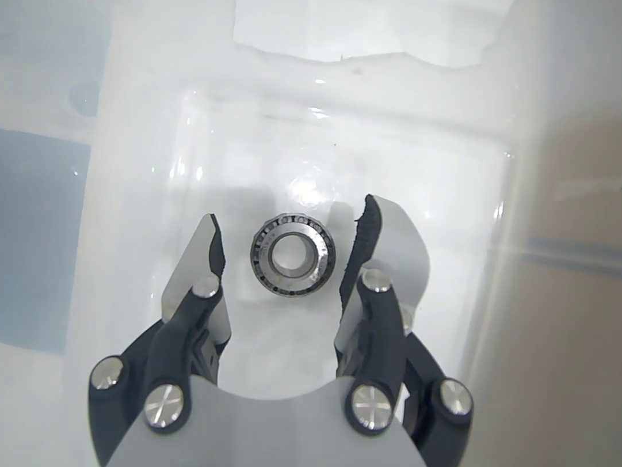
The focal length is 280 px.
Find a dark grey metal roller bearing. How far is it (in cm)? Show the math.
Pixel: (293, 250)
Opposite edges: (251, 255), (335, 255)
Size in the image = 335 − 251 = 84 px
Real size ≈ 3.9 cm
Distance from the camera = focal length × real size ÷ size in the image = 280 × 3.9 ÷ 84 = 13.0 cm
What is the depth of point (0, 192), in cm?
13.6
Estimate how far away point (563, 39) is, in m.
0.131
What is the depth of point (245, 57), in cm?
13.2
